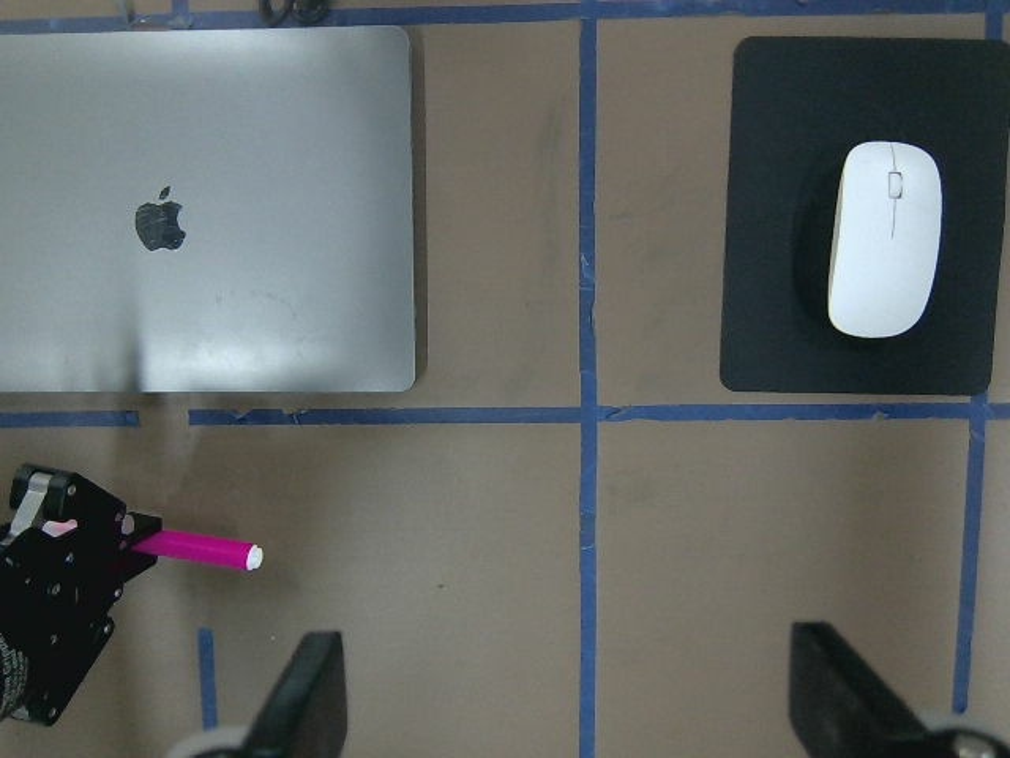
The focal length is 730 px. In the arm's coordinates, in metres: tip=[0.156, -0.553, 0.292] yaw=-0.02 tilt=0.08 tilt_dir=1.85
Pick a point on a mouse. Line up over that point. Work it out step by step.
Mouse: at (887, 236)
Where the gripper would land: (541, 457)
Error right in the image ≈ 0.196 m
Error up in the image ≈ 0.125 m
Image right, in the arm's axes = (cos(yaw), sin(yaw)) = (cos(-0.02), sin(-0.02)) = (1.000, -0.020)
Image up, in the arm's axes = (-sin(yaw), cos(yaw)) = (0.020, 1.000)
Move = error right * image right + error up * image up = 0.196 * (1.000, -0.020) + 0.125 * (0.020, 1.000) = (0.199, 0.121) m
Target = tip + move = (0.156, -0.553) + (0.199, 0.121) = (0.355, -0.432) m
Length of the move = sqrt(0.199^2 + 0.121^2) = 0.233 m
Lined up already (within 0.02 m)? 0.233 >= 0.02, so no
